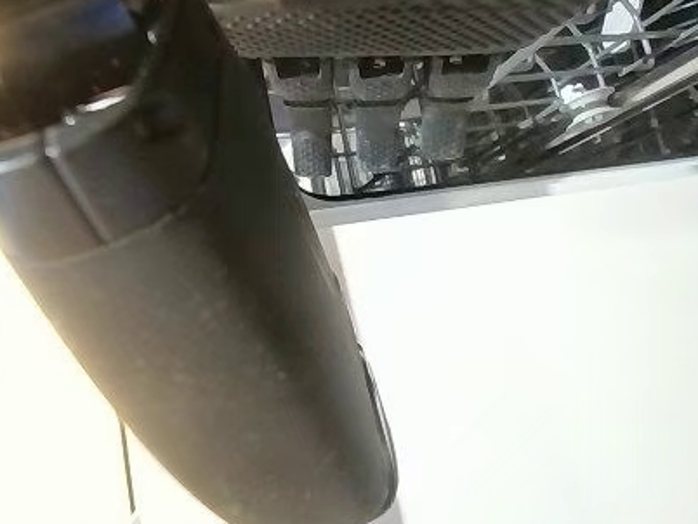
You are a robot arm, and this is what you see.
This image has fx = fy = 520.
Prompt: Camera-to-surface at (x=462, y=431) range? Roughly is fine.
Response: 268 mm.

Prompt: Determine whether the surface at (x=485, y=37) is positioned farther from the camera than the surface at (x=627, y=453).
Response: No.

Prompt: Which is closest to the camera between the surface at (x=209, y=484) and the surface at (x=339, y=77)?
Response: The surface at (x=209, y=484).

Prompt: Need depth of the surface at (x=292, y=9) from the camera. Roughly is fine.
Response: 68 mm.

Prompt: What distance separates the surface at (x=245, y=434) from the camera? Roughly is fine.
Response: 79 mm.

